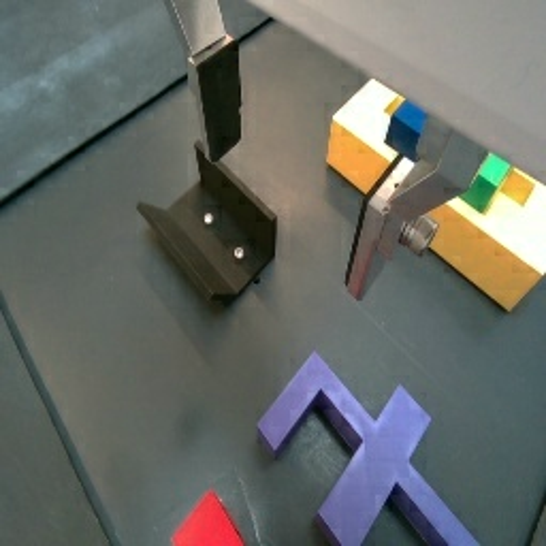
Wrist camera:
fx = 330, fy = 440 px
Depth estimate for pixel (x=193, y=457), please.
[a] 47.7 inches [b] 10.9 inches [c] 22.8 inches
b
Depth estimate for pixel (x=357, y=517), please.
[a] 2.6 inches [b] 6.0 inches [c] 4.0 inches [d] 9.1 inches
d
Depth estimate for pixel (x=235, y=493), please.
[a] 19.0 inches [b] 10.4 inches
b
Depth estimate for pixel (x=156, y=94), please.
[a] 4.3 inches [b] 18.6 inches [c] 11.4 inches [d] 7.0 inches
b
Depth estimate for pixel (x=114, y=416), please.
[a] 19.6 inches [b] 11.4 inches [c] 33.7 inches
b
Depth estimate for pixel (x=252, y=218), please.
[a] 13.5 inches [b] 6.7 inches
a
